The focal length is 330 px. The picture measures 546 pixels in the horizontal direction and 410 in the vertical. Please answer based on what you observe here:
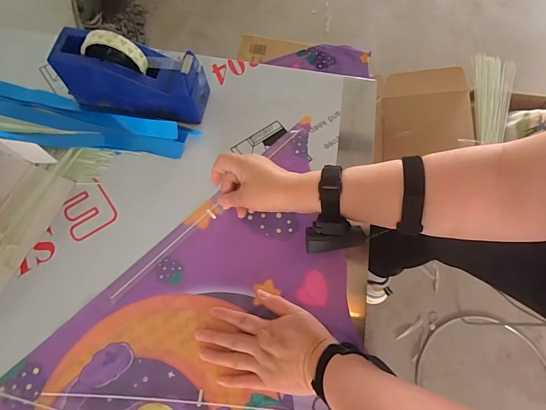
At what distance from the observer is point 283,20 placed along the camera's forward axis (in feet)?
3.841

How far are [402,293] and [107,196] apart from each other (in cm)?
75.7

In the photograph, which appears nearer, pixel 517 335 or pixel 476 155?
pixel 476 155

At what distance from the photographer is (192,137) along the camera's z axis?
51.0cm

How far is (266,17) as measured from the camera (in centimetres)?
116.4

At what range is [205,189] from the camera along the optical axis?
0.508m

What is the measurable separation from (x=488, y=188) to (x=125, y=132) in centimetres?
48.6

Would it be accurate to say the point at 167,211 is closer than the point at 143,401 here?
No

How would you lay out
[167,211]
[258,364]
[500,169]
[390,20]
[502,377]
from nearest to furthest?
[500,169], [258,364], [167,211], [502,377], [390,20]

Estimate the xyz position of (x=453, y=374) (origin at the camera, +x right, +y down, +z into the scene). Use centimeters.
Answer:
(44.7, 42.0, 82.0)

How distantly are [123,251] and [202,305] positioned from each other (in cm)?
13.8

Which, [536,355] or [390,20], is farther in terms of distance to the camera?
[390,20]

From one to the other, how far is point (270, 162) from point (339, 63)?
68.0 cm

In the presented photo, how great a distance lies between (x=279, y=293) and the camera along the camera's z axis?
446 millimetres

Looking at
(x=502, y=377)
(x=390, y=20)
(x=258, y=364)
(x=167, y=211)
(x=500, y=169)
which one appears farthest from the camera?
(x=390, y=20)

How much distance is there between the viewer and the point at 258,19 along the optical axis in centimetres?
115.8

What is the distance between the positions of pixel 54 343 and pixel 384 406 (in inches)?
15.72

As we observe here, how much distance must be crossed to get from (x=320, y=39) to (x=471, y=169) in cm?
102.5

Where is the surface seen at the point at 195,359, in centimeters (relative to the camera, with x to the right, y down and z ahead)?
(-9.8, 19.5, 41.5)

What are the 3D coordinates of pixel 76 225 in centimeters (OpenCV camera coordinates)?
(-28.1, 3.0, 47.1)

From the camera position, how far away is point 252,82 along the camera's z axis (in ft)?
1.845

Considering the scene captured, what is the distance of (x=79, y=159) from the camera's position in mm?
499

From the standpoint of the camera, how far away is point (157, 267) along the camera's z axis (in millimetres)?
454
